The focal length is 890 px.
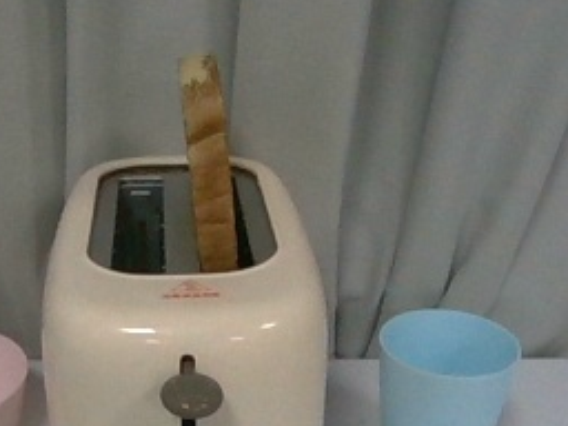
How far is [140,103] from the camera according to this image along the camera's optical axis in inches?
20.58

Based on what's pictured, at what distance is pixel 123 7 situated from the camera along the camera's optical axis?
1.640 feet

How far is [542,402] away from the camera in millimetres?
598

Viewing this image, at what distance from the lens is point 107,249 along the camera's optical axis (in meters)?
0.405

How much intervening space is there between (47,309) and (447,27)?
0.961 feet

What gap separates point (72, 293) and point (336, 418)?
0.832ft

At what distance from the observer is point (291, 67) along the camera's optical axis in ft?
1.691

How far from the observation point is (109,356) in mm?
348

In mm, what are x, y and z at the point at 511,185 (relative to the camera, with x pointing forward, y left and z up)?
(573, -136, 15)

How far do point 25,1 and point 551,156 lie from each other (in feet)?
1.049

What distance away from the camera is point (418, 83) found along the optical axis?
21.75 inches

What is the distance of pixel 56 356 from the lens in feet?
1.184

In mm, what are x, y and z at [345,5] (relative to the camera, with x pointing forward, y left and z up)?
(502, -30, 109)

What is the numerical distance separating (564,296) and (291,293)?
0.307m

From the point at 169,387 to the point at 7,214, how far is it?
248mm

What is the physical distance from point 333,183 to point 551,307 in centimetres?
18.7

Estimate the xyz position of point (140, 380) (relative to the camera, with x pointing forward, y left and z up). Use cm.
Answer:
(34.9, 5.7, -6.7)

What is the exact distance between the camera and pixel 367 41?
0.535 meters
